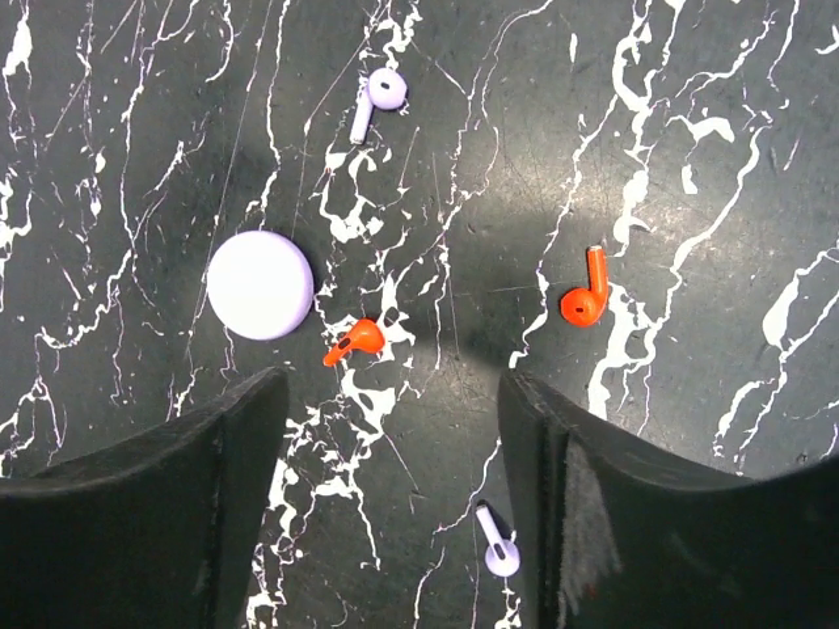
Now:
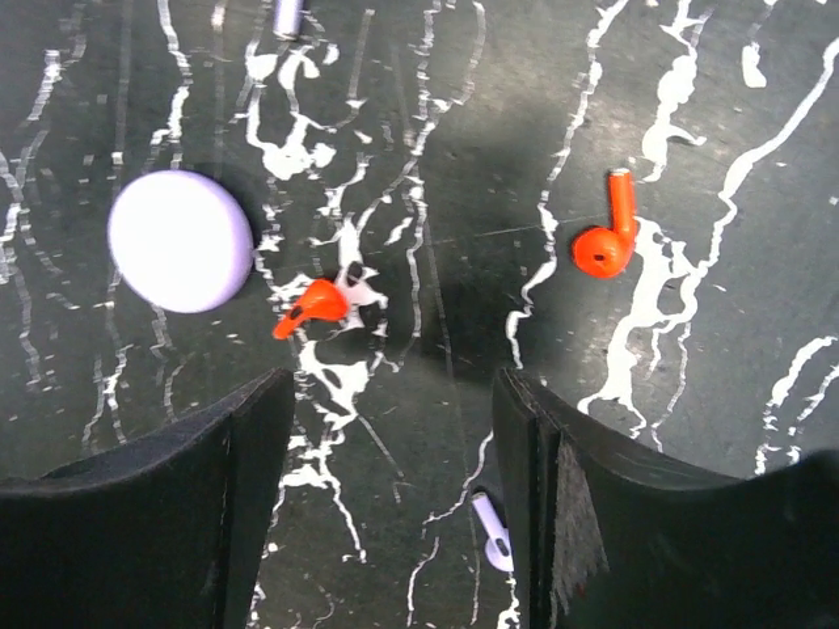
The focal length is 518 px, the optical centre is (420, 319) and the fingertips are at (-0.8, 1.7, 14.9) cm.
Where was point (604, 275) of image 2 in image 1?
[584, 324]
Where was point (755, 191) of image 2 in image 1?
[695, 267]
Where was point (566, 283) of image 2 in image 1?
[555, 331]
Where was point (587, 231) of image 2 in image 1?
[571, 291]
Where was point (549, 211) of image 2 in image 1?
[543, 275]
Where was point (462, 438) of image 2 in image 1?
[469, 456]
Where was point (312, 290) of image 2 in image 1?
[358, 327]
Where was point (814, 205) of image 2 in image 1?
[738, 279]
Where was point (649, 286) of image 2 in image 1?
[619, 335]
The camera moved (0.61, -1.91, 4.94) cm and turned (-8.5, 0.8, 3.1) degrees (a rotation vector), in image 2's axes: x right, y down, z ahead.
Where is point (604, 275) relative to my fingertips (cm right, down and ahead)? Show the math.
Same point in image 1: (584, 324)
Lens distortion: small
Corrected for the turn = (584, 324) rotated by (8.5, -0.8, -3.1) degrees = (576, 238)
Parallax in y = 238 - 275 = -37 px
Pixels from centre = 238 - 319 = -81 px
Depth = (focal length * move down - pixels from centre * move ahead) / parallax = (518 * (-1.91) - (-81) * 4.94) / (-37) = (-989.38 - (-400.14)) / (-37) = -589.24 / (-37) = 15.9 cm
Right of the camera = (x - centre x) * depth / focal length = (604 - 420) * 15.9 / 518 = 5.6 cm
Down from the camera = (y - centre y) * depth / focal length = (275 - 319) * 15.9 / 518 = -1.4 cm
From the fingertips = (right, down, depth) - fingertips = (5.6, -1.4, 15.9) - (-0.8, 1.7, 14.9) = (6.4, -3.1, 1.0) cm
Would the fingertips close on that exact spot? no
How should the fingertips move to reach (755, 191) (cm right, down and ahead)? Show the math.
Same point in image 1: (695, 267)
Lens distortion: small
Corrected for the turn = (695, 267) rotated by (8.5, -0.8, -3.1) degrees = (688, 173)
Parallax in x = 688 - 755 = -67 px
Pixels from centre = 688 - 420 = 268 px
Depth = (focal length * move right - pixels from centre * move ahead) / parallax = (518 * 0.61 - 268 * 4.94) / (-67) = (315.98 - 1323.92) / (-67) = -1007.94 / (-67) = 15.0 cm
Right of the camera: about 9.9 cm
Down from the camera: about -3.7 cm
From the fingertips = (right, down, depth) - fingertips = (9.9, -3.7, 15.0) - (-0.8, 1.7, 14.9) = (10.7, -5.4, 0.1) cm
Would the fingertips close on that exact spot? no
